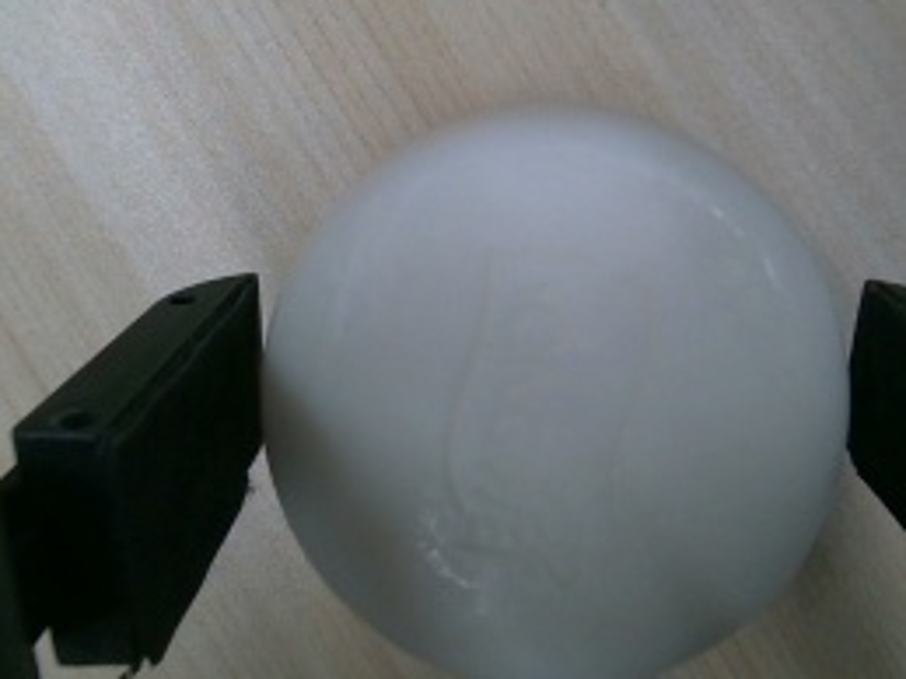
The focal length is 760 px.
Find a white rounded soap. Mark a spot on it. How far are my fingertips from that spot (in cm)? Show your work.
Where the fingertips would meet: pixel (537, 317), depth: about 11.2 cm
White rounded soap: pixel (554, 369), depth: about 7.0 cm
Ahead = object depth - fingertip depth = 7.0 - 11.2 = -4.2 cm
Right of the fingertips: about -0.2 cm
Down from the fingertips: about 0.2 cm
Total distance = sqrt(ahead^2 + right^2 + down^2) = sqrt((-4.2)^2 + (-0.2)^2 + 0.2^2) = 4.2 cm
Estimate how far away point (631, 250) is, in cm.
7.0
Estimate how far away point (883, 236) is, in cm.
11.0
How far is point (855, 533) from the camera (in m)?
0.116
